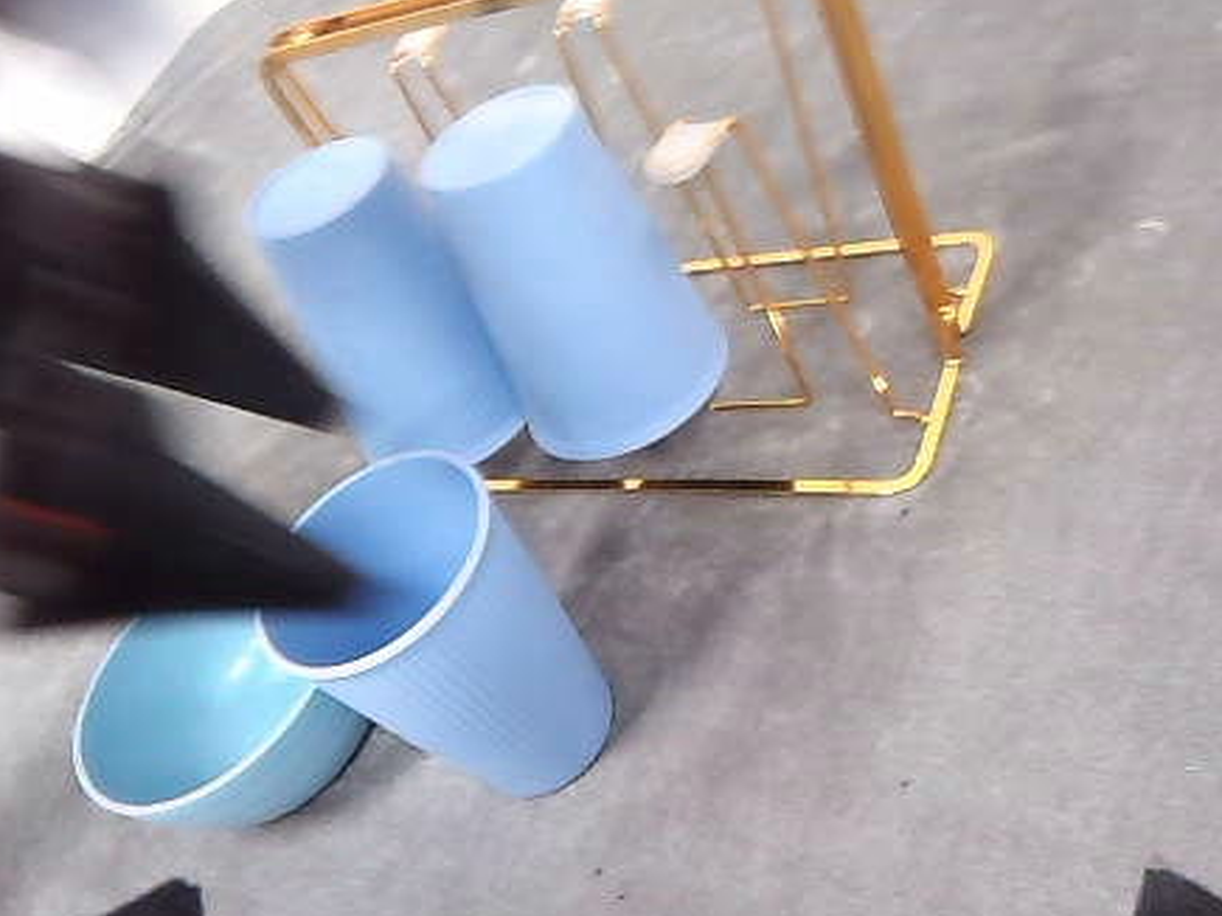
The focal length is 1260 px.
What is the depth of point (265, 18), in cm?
101.2
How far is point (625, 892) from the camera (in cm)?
40.7
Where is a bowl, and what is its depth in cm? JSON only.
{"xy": [200, 731], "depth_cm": 51.3}
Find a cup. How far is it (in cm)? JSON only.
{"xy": [605, 335], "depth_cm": 43.3}
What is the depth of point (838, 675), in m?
0.417
